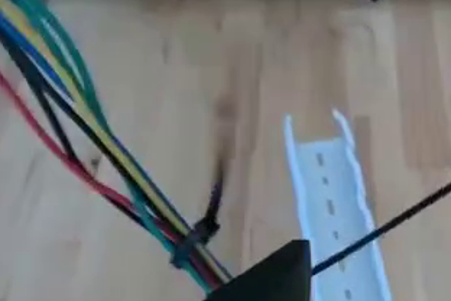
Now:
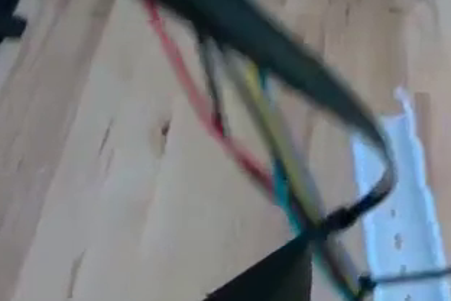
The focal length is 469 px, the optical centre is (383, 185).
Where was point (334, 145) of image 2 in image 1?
[274, 171]
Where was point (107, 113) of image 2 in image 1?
[33, 147]
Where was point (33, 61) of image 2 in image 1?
out of view
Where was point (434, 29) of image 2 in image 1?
[371, 51]
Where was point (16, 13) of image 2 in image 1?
out of view
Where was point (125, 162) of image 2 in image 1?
[53, 198]
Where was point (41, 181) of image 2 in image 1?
out of view
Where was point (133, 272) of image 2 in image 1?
out of view
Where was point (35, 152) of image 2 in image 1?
out of view
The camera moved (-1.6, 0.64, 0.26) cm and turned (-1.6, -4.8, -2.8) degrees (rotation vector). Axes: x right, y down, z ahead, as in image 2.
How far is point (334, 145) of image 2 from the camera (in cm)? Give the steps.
Match in image 1: (274, 171)
Lens distortion: small
Without the rotation = (274, 171) rotated by (1.6, 4.8, 2.8) degrees = (316, 154)
Parallax in x = 316 − 334 = -18 px
Pixels from centre = 316 − 383 = -67 px
Depth = (focal length × move right − pixels from centre × move ahead) ÷ parallax = (469 × (-1.6) − (-67) × 0.26) ÷ (-18) = (-750.4 − (-17.42)) ÷ (-18) = -732.98 ÷ (-18) = 40.7 cm
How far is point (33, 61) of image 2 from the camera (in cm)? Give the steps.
Match in image 1: out of view, so can't triangulate
Estimated depth ≈ 43.4 cm
